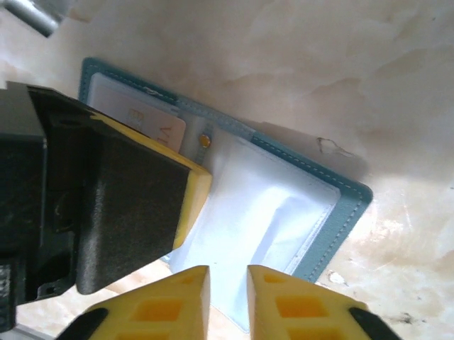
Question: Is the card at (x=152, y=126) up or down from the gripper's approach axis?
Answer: up

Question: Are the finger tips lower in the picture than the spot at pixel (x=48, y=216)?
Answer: yes

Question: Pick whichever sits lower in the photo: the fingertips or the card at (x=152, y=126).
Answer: the fingertips

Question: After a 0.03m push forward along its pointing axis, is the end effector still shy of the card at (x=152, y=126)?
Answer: yes

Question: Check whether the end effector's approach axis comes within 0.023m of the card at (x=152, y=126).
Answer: no

